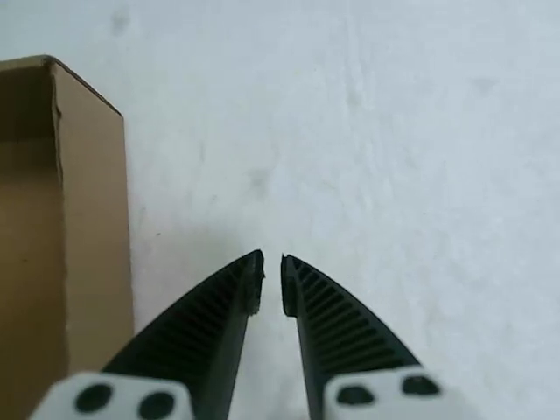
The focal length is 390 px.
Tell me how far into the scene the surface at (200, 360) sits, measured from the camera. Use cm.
8.7 cm
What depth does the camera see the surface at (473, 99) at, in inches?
7.0 in
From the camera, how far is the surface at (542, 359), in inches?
6.2 in
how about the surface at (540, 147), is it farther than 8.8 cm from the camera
yes
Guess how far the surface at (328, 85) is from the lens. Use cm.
18.3 cm
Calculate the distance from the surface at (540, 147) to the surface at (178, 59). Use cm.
17.0 cm
